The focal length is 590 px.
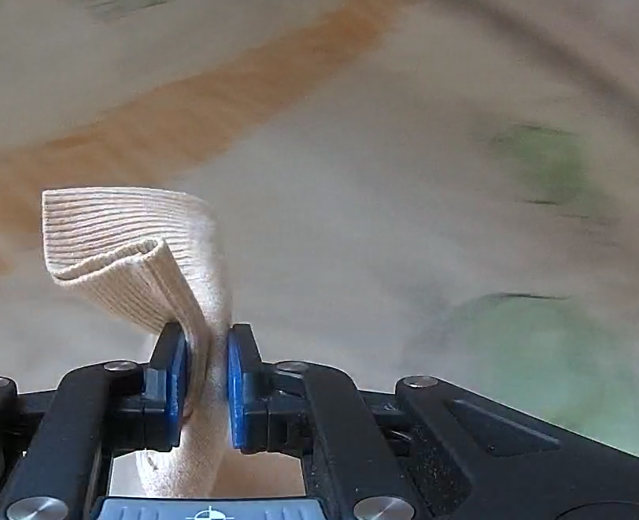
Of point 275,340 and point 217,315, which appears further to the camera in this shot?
point 275,340

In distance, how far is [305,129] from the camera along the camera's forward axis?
2.045 ft

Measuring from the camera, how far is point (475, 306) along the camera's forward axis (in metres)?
0.54

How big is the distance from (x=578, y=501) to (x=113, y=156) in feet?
1.44

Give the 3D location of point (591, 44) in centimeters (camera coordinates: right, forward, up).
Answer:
(55.9, 102.3, 40.4)

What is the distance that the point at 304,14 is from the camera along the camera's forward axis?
875 mm

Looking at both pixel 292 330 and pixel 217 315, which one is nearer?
pixel 217 315

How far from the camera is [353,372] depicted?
0.40 meters

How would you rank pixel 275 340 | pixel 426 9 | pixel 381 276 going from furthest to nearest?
pixel 426 9 > pixel 381 276 > pixel 275 340

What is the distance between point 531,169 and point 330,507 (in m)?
0.91

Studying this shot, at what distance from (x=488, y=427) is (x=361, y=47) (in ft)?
2.94

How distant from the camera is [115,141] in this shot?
1.490 feet

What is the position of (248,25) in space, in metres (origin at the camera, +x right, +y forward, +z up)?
(-0.087, 0.725, 0.307)

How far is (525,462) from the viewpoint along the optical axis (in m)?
0.07

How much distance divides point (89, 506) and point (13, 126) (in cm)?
40.8

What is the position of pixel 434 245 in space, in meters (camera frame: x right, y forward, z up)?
(0.116, 0.580, 0.013)

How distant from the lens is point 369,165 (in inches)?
24.88

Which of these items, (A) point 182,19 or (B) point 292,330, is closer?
(B) point 292,330

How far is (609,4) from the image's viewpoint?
101.8cm

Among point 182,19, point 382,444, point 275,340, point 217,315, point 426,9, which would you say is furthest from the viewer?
point 426,9

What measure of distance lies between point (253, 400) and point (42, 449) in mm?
42

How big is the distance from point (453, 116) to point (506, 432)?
0.86 m

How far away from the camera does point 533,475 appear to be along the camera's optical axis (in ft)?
0.23
